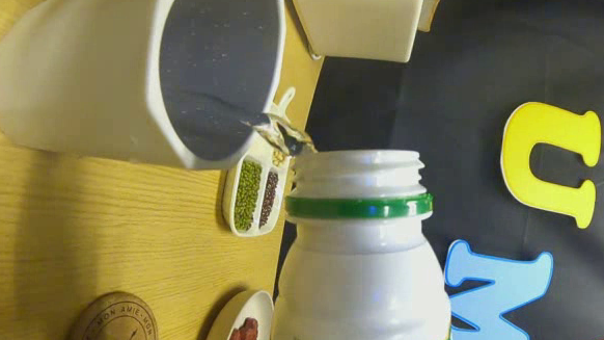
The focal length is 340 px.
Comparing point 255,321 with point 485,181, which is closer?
point 255,321

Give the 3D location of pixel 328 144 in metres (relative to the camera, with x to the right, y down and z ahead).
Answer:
(0.055, -0.065, 0.731)

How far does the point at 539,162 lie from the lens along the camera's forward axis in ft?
2.13

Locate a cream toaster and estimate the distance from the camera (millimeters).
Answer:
(362,0), 365 millimeters

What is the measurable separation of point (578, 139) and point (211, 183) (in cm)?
82.8

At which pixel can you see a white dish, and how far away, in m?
[256,194], 0.389 m

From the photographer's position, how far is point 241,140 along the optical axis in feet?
0.40

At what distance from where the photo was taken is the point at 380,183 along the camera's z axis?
8.2cm

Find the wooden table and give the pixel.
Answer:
(9, 241)

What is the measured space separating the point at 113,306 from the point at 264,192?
0.820ft

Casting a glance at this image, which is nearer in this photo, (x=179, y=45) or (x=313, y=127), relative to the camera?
(x=179, y=45)

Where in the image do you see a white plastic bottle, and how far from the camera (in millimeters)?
(362,324), 72 millimeters

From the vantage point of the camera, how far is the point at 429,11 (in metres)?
0.44

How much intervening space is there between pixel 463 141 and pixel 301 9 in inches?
19.06

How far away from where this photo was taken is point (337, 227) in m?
0.08

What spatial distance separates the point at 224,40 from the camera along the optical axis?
12.8cm

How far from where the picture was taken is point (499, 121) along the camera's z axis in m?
0.68

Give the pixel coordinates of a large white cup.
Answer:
(134, 59)

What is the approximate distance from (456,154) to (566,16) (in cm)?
65.0

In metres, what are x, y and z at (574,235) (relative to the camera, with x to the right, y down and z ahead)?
(0.645, 0.156, 0.608)

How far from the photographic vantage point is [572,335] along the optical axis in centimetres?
56.4

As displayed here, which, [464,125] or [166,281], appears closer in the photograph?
[166,281]
